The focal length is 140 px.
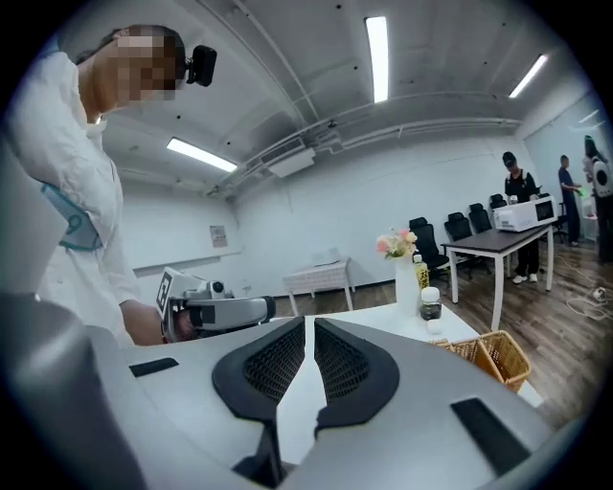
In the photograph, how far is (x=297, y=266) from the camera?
326.4 centimetres

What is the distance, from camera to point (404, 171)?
2.402 meters

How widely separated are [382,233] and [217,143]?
11.905 ft

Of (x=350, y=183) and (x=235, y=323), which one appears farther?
(x=350, y=183)

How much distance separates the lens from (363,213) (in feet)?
8.965

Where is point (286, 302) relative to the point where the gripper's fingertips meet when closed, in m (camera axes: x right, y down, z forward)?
(-0.417, 1.227, 2.982)

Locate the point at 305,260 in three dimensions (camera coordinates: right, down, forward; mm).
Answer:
(-18, 338, 3198)

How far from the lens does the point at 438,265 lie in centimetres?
166.9

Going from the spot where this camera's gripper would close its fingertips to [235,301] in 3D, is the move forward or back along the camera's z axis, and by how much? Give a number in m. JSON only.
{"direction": "forward", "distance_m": 0.021}

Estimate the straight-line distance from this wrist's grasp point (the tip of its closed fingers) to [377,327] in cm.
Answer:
50.3

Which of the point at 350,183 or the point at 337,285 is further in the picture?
the point at 350,183

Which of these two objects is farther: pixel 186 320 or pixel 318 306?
pixel 318 306

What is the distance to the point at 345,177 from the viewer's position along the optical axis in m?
2.808

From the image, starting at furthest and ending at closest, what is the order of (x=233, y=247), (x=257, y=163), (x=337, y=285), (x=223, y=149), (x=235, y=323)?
(x=233, y=247) → (x=257, y=163) → (x=223, y=149) → (x=337, y=285) → (x=235, y=323)

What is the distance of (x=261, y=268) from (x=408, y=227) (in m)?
3.485

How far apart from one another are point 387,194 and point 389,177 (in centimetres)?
37.3

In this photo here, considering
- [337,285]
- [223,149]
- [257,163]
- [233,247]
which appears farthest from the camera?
[233,247]

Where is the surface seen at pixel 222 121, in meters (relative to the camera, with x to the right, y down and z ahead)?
(-1.372, -2.061, 1.745)

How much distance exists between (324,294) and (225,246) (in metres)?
2.678

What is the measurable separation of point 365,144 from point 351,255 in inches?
94.61

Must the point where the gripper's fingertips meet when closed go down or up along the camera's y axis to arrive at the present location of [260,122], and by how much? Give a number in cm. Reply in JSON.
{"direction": "up", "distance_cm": 206.2}

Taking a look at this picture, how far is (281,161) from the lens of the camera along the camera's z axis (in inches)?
100.00

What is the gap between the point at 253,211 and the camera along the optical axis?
11.955ft

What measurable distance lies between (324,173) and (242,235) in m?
2.644

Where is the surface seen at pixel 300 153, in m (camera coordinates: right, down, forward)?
(-0.103, -1.703, 2.406)

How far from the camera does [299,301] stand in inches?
119.97

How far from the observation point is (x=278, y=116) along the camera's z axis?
79.29 inches
